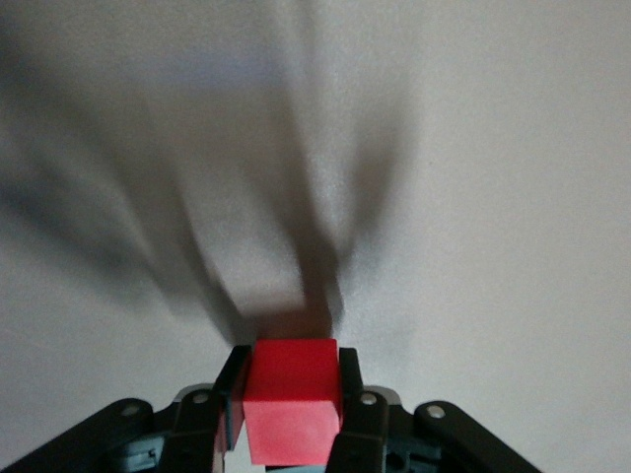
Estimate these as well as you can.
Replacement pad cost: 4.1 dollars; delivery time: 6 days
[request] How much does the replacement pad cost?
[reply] 4.1 dollars
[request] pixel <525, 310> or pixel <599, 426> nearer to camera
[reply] pixel <525, 310>
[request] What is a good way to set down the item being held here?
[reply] Lower it gently until it rests flat on the surface, then open both fingers evenly.
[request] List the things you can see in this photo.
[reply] Red cube, black gripper fingers, pale surface, shadows
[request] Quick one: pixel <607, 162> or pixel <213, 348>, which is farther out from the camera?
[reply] pixel <213, 348>
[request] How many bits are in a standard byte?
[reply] Eight bits
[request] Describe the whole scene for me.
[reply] A black two-fingered gripper holds a bright red cube at the bottom of the view. Behind it is a plain, pale grey surface with no other objects on it. Dark, blurry shadows spread across the surface toward the upper left.
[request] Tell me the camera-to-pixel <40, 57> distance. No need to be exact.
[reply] 0.10 metres
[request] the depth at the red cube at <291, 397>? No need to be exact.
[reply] 0.13 metres
